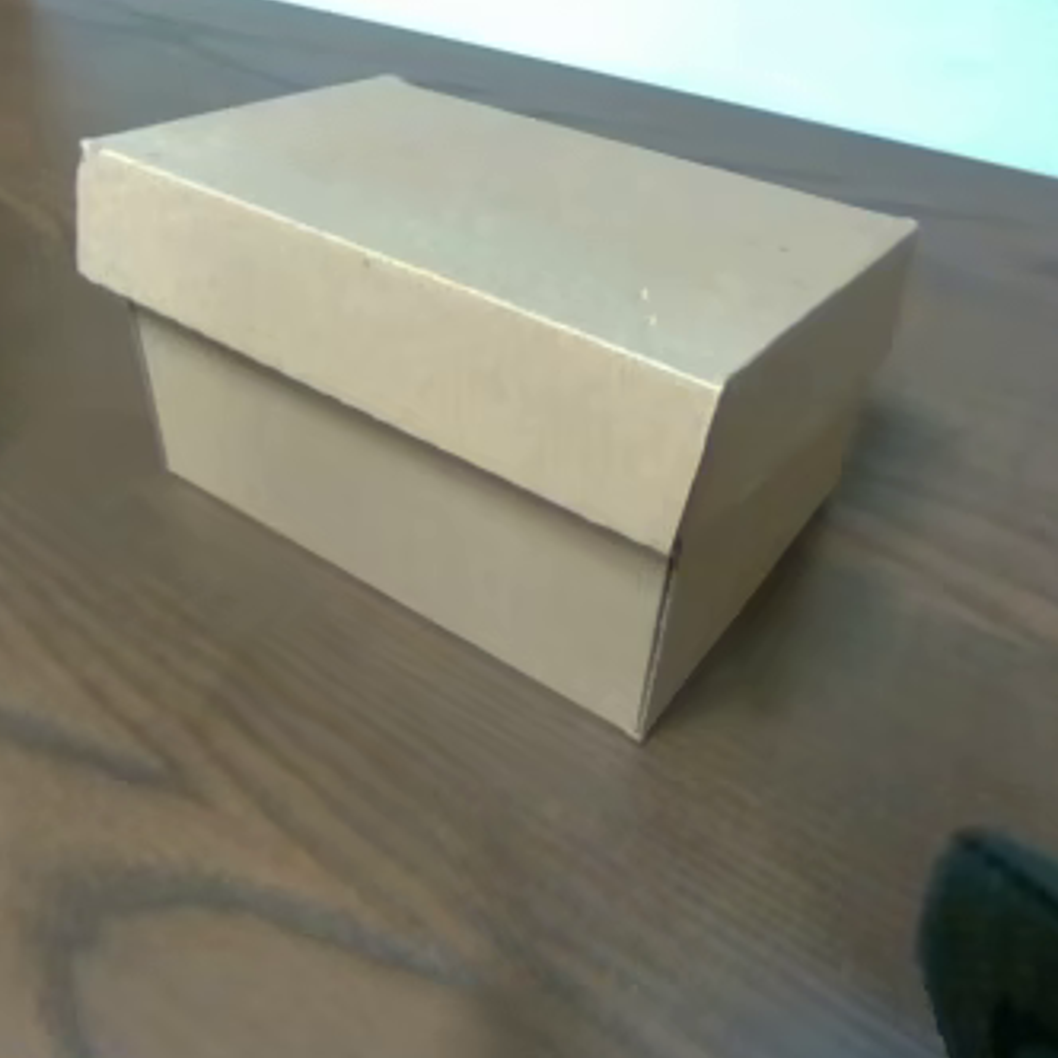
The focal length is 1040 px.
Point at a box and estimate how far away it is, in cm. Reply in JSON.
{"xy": [514, 336], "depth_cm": 22.3}
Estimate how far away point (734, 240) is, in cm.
26.2
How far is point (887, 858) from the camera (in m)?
0.255
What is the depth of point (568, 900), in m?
0.248
